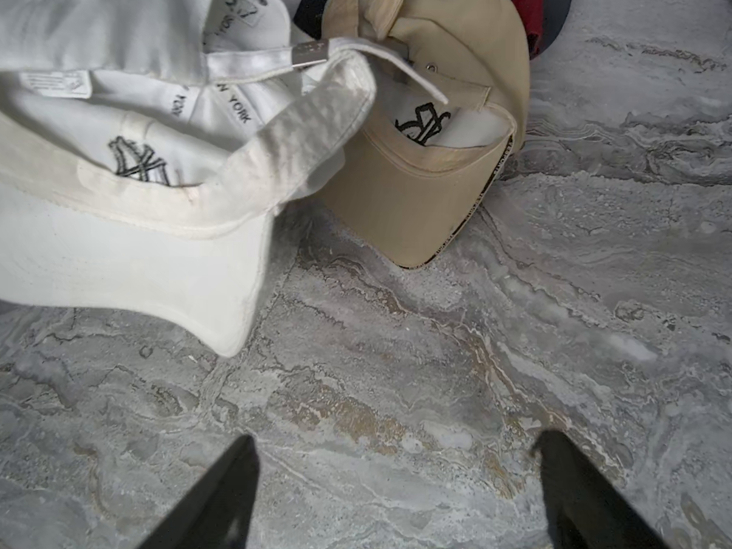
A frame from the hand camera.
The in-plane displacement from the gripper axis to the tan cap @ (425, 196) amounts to 2 cm right and 5 cm down.
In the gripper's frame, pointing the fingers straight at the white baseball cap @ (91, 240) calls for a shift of 19 cm left and 3 cm down.
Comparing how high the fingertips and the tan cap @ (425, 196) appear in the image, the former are lower.
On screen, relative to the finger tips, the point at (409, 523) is lower.
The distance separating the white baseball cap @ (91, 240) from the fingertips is 25 cm.
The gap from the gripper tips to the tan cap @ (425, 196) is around 26 cm.
